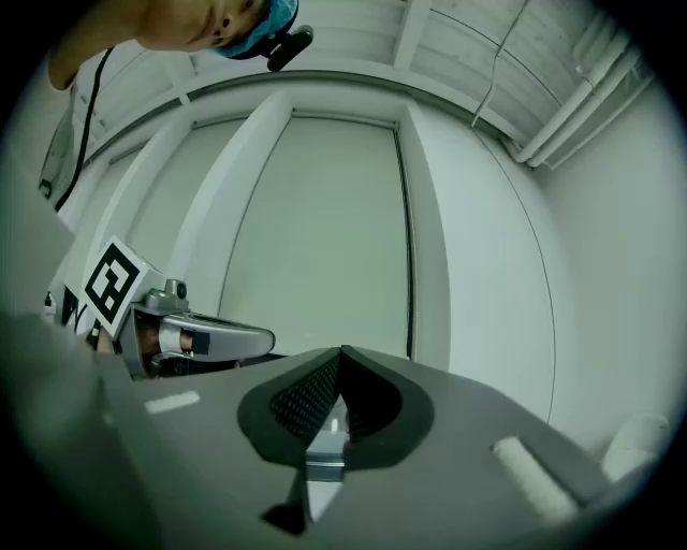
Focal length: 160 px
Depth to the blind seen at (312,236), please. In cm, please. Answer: 62.1 centimeters
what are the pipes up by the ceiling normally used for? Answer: carrying water, air or cables
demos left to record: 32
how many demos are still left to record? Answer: there are 32 demos left to record.
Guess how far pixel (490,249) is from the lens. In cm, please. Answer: 48.3 centimeters
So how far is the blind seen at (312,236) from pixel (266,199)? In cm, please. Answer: 28.7 centimeters
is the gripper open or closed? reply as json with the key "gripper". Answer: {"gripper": "closed"}
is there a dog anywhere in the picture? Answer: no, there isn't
